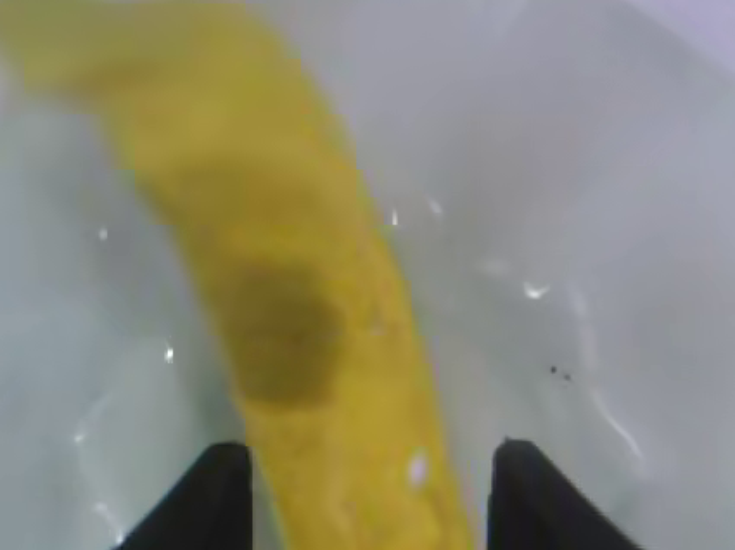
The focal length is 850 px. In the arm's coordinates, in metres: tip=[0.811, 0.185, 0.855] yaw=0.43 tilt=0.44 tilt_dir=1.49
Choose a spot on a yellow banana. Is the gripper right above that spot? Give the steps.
Yellow banana: pixel (322, 377)
Going straight down, the gripper lands at: (323, 451)
Gap right in the image: about 0.000 m
Gap up in the image: about 0.014 m
Image right, in the arm's axes = (cos(yaw), sin(yaw)) = (cos(0.43), sin(0.43)) = (0.909, 0.417)
Image up, in the arm's axes = (-sin(yaw), cos(yaw)) = (-0.417, 0.909)
Move = gap right * image right + gap up * image up = 0.000 * (0.909, 0.417) + 0.014 * (-0.417, 0.909) = (-0.006, 0.013) m
Goal = tip + move = (0.811, 0.185) + (-0.006, 0.013) = (0.805, 0.198) m
Length of the move = sqrt((-0.006)^2 + 0.013^2) = 0.014 m
Lined up (within 0.02 m)? 0.014 < 0.02, so yes
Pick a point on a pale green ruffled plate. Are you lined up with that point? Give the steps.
Pale green ruffled plate: pixel (633, 239)
Going straight down, the gripper lands at: (323, 451)
Gap right in the image: about 0.083 m
Gap up in the image: about 0.044 m
Image right, in the arm's axes = (cos(yaw), sin(yaw)) = (cos(0.43), sin(0.43)) = (0.909, 0.417)
Image up, in the arm's axes = (-sin(yaw), cos(yaw)) = (-0.417, 0.909)
Move = gap right * image right + gap up * image up = 0.083 * (0.909, 0.417) + 0.044 * (-0.417, 0.909) = (0.057, 0.075) m
Goal = tip + move = (0.811, 0.185) + (0.057, 0.075) = (0.868, 0.260) m
Length of the move = sqrt(0.057^2 + 0.075^2) = 0.094 m
Lined up (within 0.02 m)? 0.094 >= 0.02, so no
